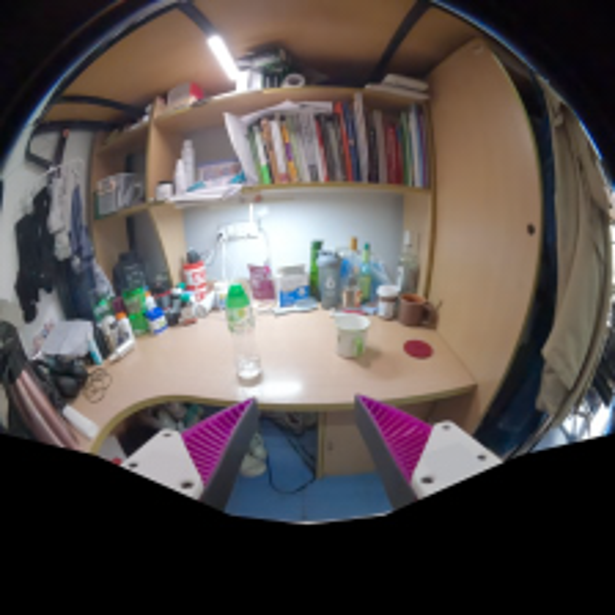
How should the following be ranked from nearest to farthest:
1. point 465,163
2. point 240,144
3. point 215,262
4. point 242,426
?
1. point 242,426
2. point 465,163
3. point 240,144
4. point 215,262

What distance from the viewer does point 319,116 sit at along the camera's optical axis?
0.59 meters

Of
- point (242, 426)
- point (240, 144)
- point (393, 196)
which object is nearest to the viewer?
point (242, 426)

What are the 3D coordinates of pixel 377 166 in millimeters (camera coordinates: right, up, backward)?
(223, 448, -650)

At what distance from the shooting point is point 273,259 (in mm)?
1132

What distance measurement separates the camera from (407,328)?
30.45 inches

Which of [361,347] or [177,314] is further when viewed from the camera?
[177,314]

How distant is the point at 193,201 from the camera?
23.72 inches

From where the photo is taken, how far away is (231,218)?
3.411 feet

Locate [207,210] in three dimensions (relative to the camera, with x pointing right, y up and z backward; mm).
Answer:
(-483, 463, -1019)

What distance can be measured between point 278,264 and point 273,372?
26.30 inches

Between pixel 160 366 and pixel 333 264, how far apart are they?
66.1cm

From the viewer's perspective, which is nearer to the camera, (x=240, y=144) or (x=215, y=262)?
(x=240, y=144)

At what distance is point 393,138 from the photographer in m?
0.62

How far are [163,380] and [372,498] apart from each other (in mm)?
1015

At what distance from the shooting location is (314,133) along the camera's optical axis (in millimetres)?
625

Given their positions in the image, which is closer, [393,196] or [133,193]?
[133,193]

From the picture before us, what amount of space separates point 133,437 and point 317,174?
5.121 ft

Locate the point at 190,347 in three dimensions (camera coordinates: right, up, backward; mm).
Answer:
(-365, -128, -680)

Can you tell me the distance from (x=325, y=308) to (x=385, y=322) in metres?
0.24

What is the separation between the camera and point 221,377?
21.96 inches

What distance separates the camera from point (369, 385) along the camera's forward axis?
1.743 feet

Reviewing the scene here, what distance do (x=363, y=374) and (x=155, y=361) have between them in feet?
1.96
